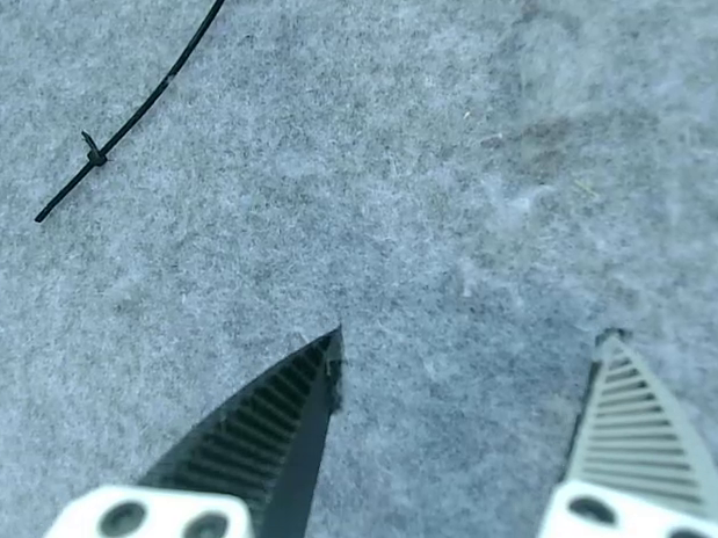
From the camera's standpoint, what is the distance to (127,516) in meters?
0.074

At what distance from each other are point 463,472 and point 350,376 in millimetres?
38

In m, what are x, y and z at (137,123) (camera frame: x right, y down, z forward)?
(-0.078, -0.051, 0.185)

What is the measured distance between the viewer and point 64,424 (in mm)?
180

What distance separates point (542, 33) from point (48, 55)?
18.5cm

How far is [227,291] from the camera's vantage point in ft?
0.538

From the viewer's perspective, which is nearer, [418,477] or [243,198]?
[418,477]

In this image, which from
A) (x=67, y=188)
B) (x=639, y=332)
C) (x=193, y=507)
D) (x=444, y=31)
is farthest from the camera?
(x=67, y=188)

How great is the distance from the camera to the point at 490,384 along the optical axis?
0.432 feet

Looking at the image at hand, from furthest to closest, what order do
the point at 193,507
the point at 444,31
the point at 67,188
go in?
1. the point at 67,188
2. the point at 444,31
3. the point at 193,507

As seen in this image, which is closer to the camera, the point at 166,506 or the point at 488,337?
the point at 166,506

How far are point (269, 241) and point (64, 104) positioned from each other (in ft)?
0.353

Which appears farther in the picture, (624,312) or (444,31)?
(444,31)

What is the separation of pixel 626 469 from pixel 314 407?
5.9 cm

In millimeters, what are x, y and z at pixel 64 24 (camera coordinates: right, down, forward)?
(-115, -95, 204)

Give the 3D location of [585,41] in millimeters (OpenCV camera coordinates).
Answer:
(57, -57, 132)

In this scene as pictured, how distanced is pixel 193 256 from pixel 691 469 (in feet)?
0.468

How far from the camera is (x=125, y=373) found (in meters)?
0.173

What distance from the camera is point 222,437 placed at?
0.303ft

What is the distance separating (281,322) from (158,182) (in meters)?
0.068

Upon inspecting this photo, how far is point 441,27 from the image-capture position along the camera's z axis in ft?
0.480

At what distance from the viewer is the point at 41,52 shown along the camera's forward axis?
0.207m

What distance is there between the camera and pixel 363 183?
0.150 m
